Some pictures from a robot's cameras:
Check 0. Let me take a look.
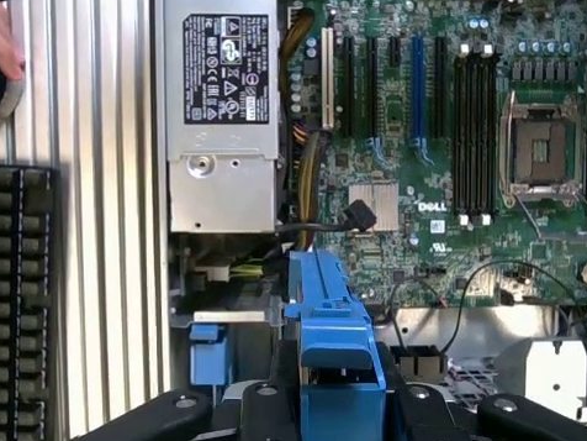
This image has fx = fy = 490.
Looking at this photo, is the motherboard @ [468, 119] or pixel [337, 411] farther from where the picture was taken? motherboard @ [468, 119]
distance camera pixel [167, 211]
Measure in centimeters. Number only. 28.9
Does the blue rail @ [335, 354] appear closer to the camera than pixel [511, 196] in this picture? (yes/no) yes
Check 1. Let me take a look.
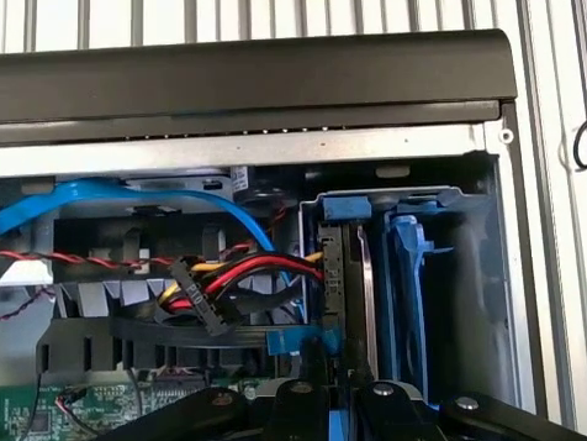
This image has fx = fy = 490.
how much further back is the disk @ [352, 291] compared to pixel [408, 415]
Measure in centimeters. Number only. 8.0
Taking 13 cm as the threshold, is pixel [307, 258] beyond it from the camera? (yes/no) yes
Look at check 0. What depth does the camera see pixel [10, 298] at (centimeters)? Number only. 43.2
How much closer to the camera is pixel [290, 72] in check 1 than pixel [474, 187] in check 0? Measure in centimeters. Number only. 27.9
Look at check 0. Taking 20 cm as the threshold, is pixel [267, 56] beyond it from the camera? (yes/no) yes
